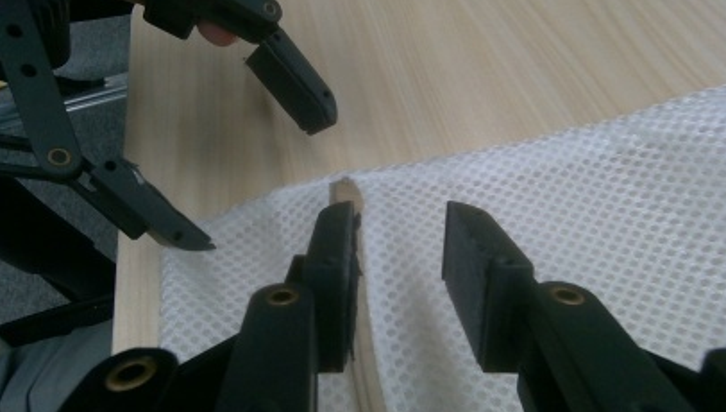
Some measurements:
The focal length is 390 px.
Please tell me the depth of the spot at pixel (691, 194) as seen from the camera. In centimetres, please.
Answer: 14.2 centimetres
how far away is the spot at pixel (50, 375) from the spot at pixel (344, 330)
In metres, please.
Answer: 0.228 metres
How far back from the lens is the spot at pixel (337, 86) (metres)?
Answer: 0.189 metres
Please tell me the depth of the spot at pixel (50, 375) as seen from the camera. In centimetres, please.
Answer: 21.2 centimetres
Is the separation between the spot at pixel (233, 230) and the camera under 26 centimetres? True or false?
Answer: true
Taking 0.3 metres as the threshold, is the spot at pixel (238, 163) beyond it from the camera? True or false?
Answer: false
